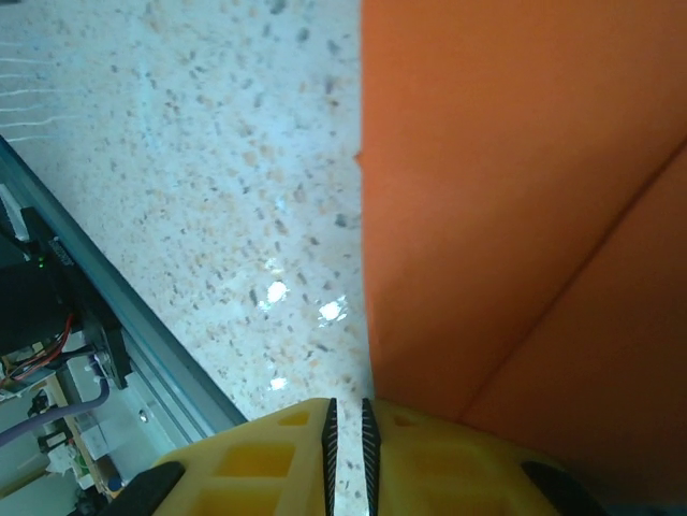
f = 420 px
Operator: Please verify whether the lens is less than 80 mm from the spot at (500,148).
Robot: Yep
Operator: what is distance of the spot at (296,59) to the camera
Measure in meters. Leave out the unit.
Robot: 0.075
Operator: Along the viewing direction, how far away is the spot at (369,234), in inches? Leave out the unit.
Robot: 2.9
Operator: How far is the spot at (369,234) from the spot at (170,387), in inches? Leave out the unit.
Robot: 7.9
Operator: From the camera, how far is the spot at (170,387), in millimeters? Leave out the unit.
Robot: 231
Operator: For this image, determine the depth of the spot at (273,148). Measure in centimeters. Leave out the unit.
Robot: 8.9
